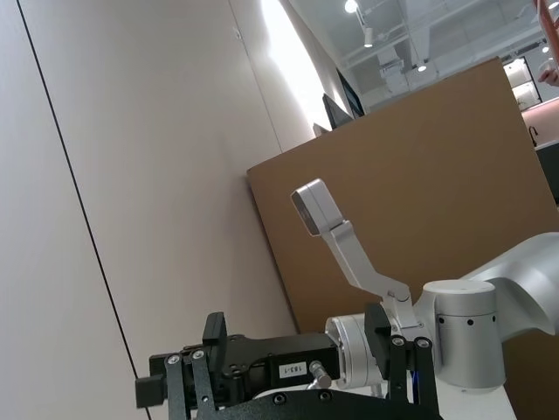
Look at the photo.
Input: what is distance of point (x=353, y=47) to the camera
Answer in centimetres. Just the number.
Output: 380.1
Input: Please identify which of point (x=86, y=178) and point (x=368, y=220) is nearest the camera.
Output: point (x=86, y=178)
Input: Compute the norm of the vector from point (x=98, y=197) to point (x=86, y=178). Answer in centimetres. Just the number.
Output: 3.6
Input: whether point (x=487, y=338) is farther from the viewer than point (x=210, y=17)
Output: No
